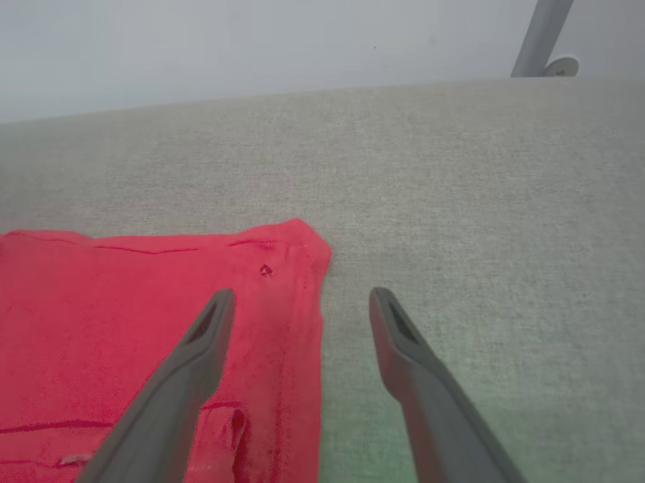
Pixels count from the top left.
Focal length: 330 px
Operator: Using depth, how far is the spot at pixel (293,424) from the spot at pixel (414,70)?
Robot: 43.9 centimetres
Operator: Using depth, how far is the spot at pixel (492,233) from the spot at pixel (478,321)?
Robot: 5.2 centimetres
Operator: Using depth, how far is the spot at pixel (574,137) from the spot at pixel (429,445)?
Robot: 23.6 centimetres
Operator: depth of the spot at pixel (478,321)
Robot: 15.9 centimetres
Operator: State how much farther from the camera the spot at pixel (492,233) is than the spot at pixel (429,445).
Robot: 11.8 centimetres
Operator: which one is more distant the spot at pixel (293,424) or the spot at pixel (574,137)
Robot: the spot at pixel (574,137)
